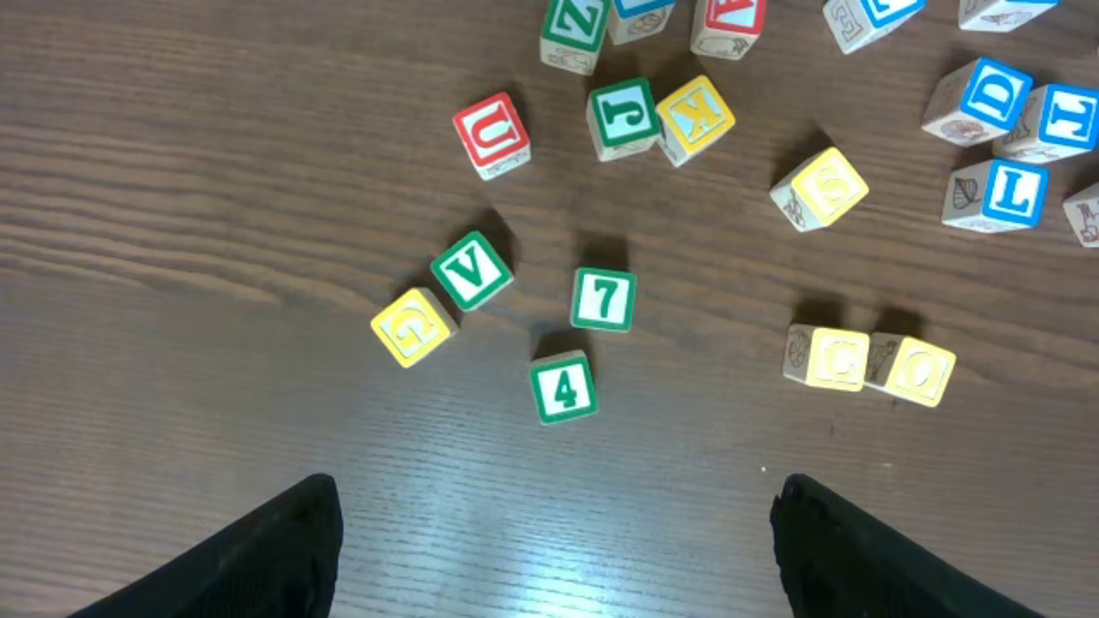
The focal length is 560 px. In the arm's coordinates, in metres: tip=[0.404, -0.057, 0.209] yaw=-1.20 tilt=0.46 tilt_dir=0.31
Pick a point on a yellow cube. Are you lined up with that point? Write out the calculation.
Yellow cube: pixel (414, 325)
Where the gripper would land: (538, 376)
Offset right in the image: about -0.062 m
Offset up in the image: about 0.025 m
Image right, in the arm's axes = (cos(yaw), sin(yaw)) = (cos(-1.20), sin(-1.20)) = (0.362, -0.932)
Image up, in the arm's axes = (-sin(yaw), cos(yaw)) = (0.932, 0.362)
Move = offset right * image right + offset up * image up = -0.062 * (0.362, -0.932) + 0.025 * (0.932, 0.362) = (0.001, 0.067) m
New position = tip + move = (0.404, -0.057) + (0.001, 0.067) = (0.405, 0.010) m
Distance to move = sqrt(0.001^2 + 0.067^2) = 0.067 m
Lined up (within 0.02 m)? 0.067 >= 0.02, so no
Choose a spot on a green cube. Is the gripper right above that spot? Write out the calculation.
Green cube: pixel (471, 272)
Where the gripper would land: (538, 376)
Offset right in the image: about -0.034 m
Offset up in the image: about 0.052 m
Image right, in the arm's axes = (cos(yaw), sin(yaw)) = (cos(-1.20), sin(-1.20)) = (0.362, -0.932)
Image up, in the arm's axes = (-sin(yaw), cos(yaw)) = (0.932, 0.362)
Move = offset right * image right + offset up * image up = -0.034 * (0.362, -0.932) + 0.052 * (0.932, 0.362) = (0.036, 0.051) m
New position = tip + move = (0.404, -0.057) + (0.036, 0.051) = (0.440, -0.006) m
Distance to move = sqrt(0.036^2 + 0.051^2) = 0.062 m
Lined up (within 0.02 m)? 0.062 >= 0.02, so no
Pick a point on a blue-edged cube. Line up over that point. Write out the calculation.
Blue-edged cube: pixel (993, 205)
Where the gripper would land: (538, 376)
Offset right in the image: about 0.230 m
Offset up in the image: about 0.090 m
Image right, in the arm's axes = (cos(yaw), sin(yaw)) = (cos(-1.20), sin(-1.20)) = (0.362, -0.932)
Image up, in the arm's axes = (-sin(yaw), cos(yaw)) = (0.932, 0.362)
Move = offset right * image right + offset up * image up = 0.230 * (0.362, -0.932) + 0.090 * (0.932, 0.362) = (0.167, -0.182) m
New position = tip + move = (0.404, -0.057) + (0.167, -0.182) = (0.571, -0.239) m
Distance to move = sqrt(0.167^2 + (-0.182)^2) = 0.247 m
Lined up before moving (within 0.02 m)? 0.247 >= 0.02, so no
